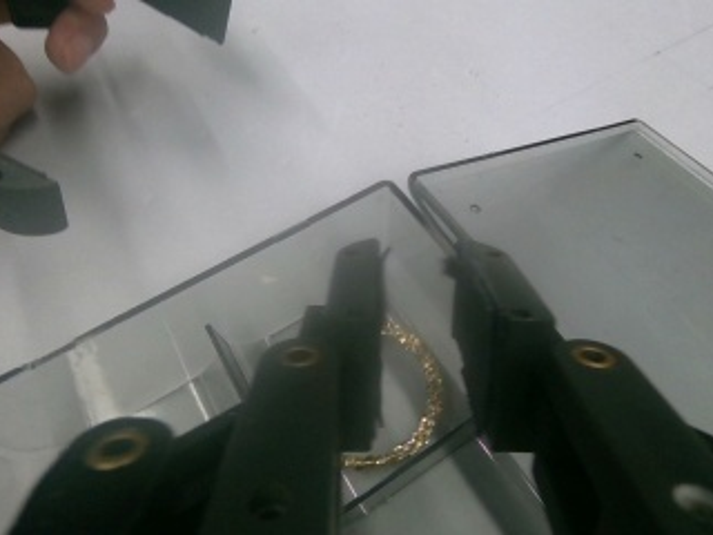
The extra depth of the surface at (52, 161) over the surface at (627, 386) is six inches.
The surface at (544, 119) lies at roughly eight inches from the camera.
From the viewpoint of this photo, the surface at (212, 342) is six inches away.
Relative to the camera, the surface at (261, 195) sits at a depth of seven inches.
In the depth comparison of the surface at (52, 440) and the surface at (266, 404), the closer one is the surface at (266, 404).
